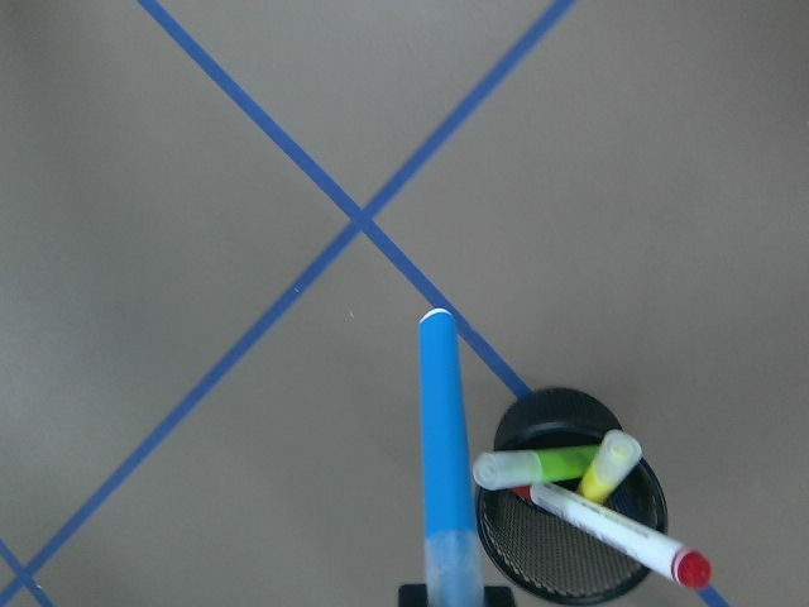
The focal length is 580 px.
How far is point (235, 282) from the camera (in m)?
0.417
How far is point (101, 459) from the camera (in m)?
0.450
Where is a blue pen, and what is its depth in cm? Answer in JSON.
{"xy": [453, 576], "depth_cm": 15.6}
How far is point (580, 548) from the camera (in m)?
0.326
